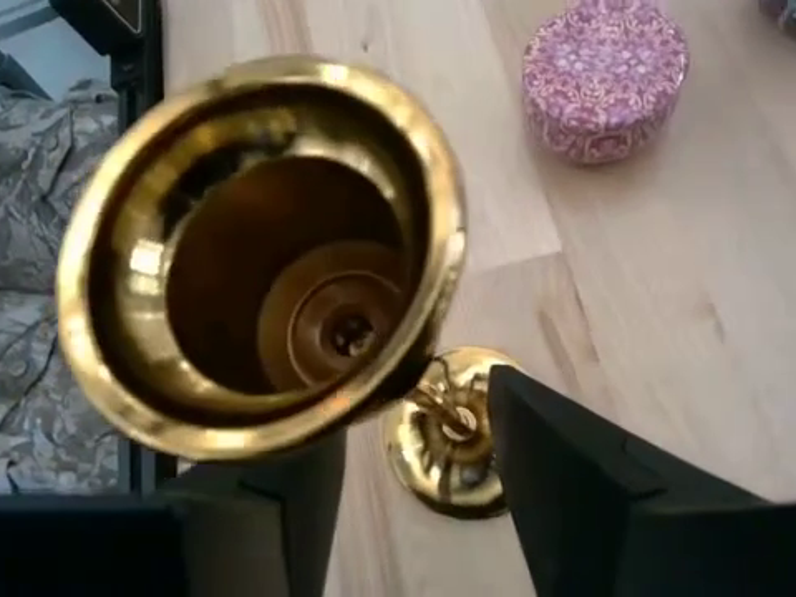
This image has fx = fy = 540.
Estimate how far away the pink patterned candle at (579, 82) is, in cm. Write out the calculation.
Real size ≈ 5.7 cm
Opposite edges: (523, 82), (682, 82)
Size in the image = 682 − 523 = 159 px
Depth = focal length × real size ÷ size in the image = 540 × 5.7 ÷ 159 = 19.4 cm
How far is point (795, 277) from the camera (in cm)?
20.1
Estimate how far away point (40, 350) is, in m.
0.528
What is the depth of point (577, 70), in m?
0.207
